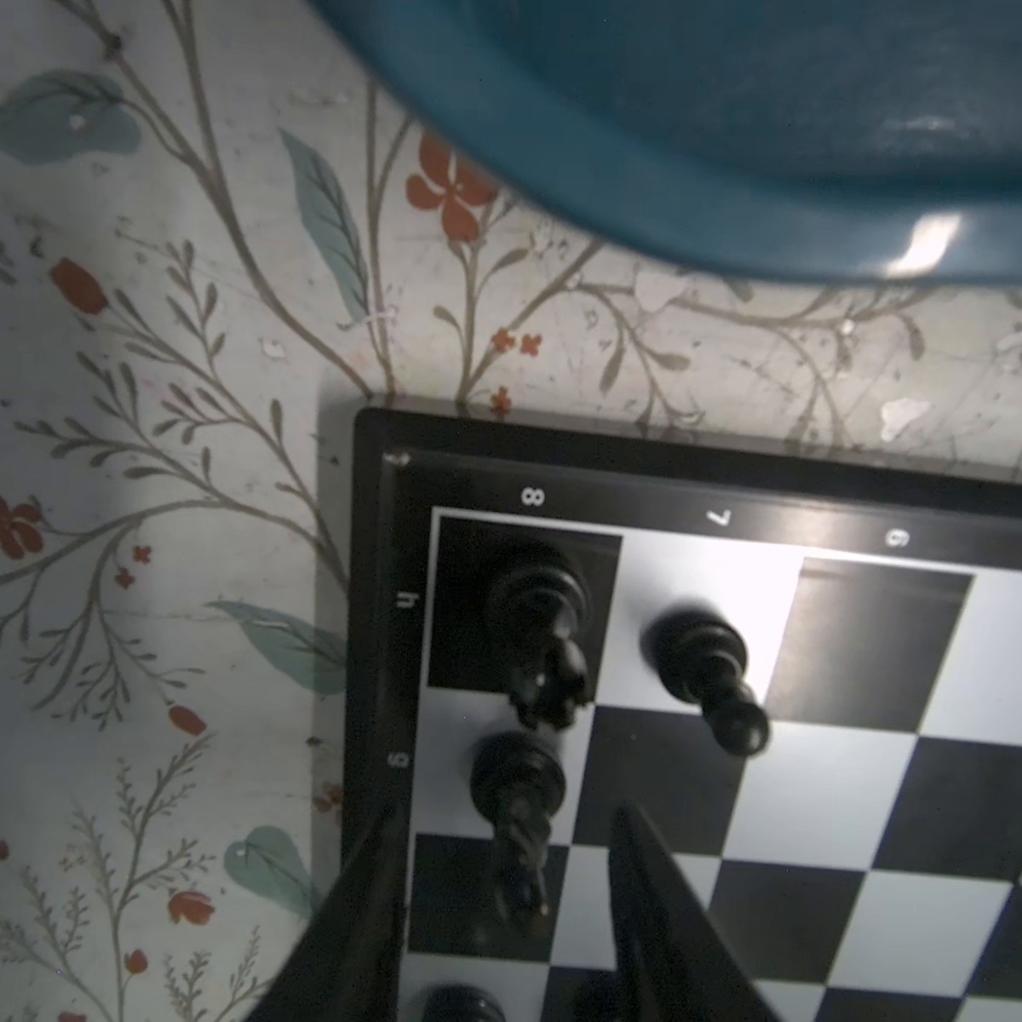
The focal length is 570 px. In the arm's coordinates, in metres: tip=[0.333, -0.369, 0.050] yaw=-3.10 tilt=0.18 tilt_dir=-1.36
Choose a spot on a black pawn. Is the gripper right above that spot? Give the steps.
Black pawn: pixel (695, 651)
Where the gripper would land: (502, 800)
Offset right in the image ~ 0.033 m
Offset up in the image ~ 0.026 m
Image right, in the arm's axes = (cos(yaw), sin(yaw)) = (cos(-3.10), sin(-3.10)) = (-0.999, -0.042)
Image up, in the arm's axes = (-sin(yaw), cos(yaw)) = (0.042, -0.999)
Move = offset right * image right + offset up * image up = 0.033 * (-0.999, -0.042) + 0.026 * (0.042, -0.999) = (-0.032, -0.027) m
New position = tip + move = (0.333, -0.369) + (-0.032, -0.027) = (0.301, -0.396) m
Distance to move = sqrt((-0.032)**2 + (-0.027)**2) = 0.042 m
Lined up (within 0.02 m)? 0.042 >= 0.02, so no
